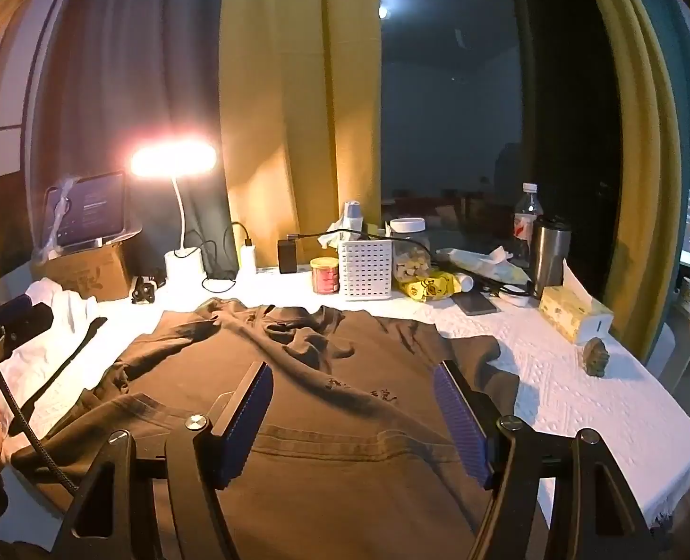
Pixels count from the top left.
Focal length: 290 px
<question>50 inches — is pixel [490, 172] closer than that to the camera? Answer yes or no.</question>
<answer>yes</answer>
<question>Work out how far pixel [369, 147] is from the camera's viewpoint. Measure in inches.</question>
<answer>It's 19.2 inches away.</answer>
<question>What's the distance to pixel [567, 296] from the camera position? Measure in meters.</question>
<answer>I'd say 0.382 meters.</answer>
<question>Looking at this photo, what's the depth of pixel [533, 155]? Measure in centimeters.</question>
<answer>Approximately 78.9 centimeters.</answer>
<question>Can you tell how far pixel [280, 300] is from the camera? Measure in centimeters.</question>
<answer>Around 54.4 centimeters.</answer>
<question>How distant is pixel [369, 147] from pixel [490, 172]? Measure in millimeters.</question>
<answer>Somewhere around 545 millimeters.</answer>
